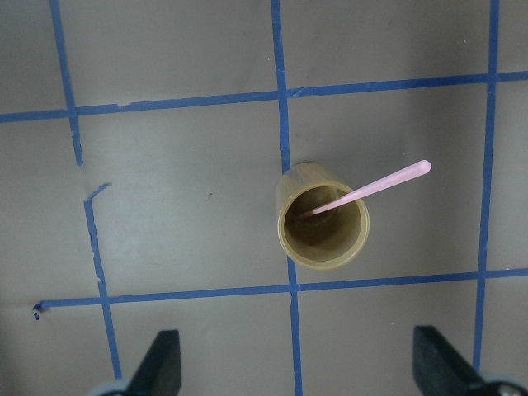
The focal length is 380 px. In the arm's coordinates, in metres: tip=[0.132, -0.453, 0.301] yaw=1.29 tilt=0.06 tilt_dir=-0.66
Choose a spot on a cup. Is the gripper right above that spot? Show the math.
Cup: at (325, 241)
Where the gripper would land: (284, 232)
Gap right in the picture ≈ 0.044 m
Gap up in the picture ≈ -0.025 m
Picture right, in the arm's axes = (cos(yaw), sin(yaw)) = (cos(1.29), sin(1.29)) = (0.277, 0.961)
Picture up, in the arm's axes = (-sin(yaw), cos(yaw)) = (-0.961, 0.277)
Move = gap right · picture right + gap up · picture up = 0.044 · (0.277, 0.961) + (-0.025) · (-0.961, 0.277) = (0.036, 0.035) m
Target = tip + move = (0.132, -0.453) + (0.036, 0.035) = (0.168, -0.418) m
Distance to move = √(0.036² + 0.035²) = 0.050 m
Lined up (within 0.02 m)? 0.050 ≥ 0.02, so no
